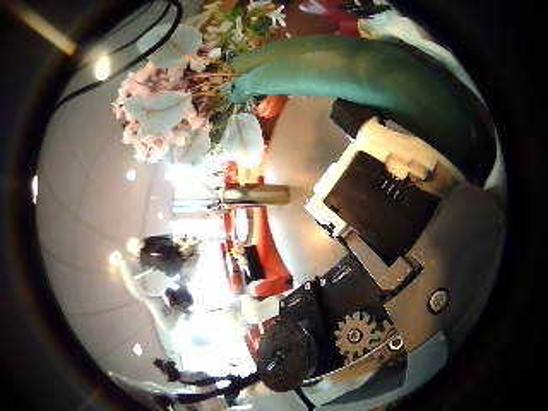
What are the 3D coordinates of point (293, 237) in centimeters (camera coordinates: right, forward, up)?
(10.4, 55.2, -15.3)

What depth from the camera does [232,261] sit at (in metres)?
4.662

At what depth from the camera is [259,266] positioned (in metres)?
1.217

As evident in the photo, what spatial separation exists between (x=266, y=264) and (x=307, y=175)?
106.9 centimetres

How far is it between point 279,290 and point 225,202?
1.677 meters

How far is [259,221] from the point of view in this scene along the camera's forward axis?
1216 mm

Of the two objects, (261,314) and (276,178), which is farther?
(276,178)

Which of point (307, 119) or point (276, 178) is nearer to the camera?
point (307, 119)

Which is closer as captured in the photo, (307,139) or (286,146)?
(307,139)

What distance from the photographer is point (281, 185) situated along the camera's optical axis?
0.577 metres

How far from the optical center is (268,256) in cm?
122.5

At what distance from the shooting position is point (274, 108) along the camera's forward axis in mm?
1478

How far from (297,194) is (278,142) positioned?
308mm

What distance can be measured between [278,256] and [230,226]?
3061mm

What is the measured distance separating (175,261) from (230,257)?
198.45 inches

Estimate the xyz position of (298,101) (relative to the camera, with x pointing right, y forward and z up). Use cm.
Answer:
(12.4, 46.0, 43.4)

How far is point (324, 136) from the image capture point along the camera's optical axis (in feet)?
1.232

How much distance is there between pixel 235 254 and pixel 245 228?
3.283 ft

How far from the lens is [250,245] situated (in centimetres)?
135.6

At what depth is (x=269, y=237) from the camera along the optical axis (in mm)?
1224

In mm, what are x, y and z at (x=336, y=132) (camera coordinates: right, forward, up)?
(200, 332, 210)
